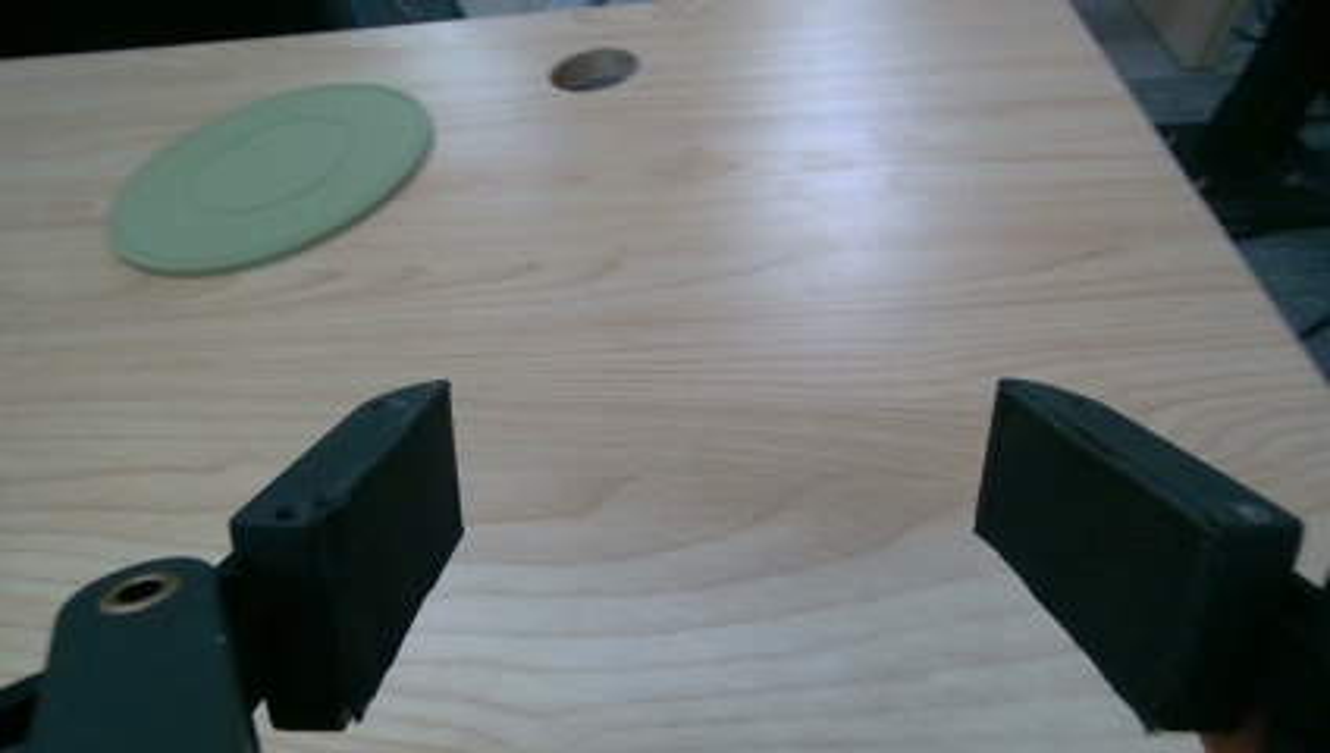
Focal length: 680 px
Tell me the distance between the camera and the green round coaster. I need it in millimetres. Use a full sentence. The camera sees the green round coaster at a depth of 329 millimeters.
